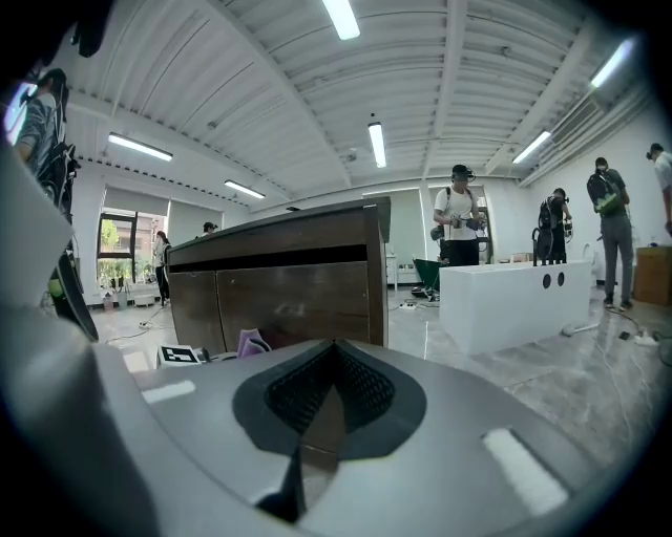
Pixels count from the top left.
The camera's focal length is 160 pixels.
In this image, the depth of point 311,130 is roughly 2.02 m.
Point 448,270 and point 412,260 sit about 2.70 m from each other.
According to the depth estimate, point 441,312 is 1.46 m from the camera.
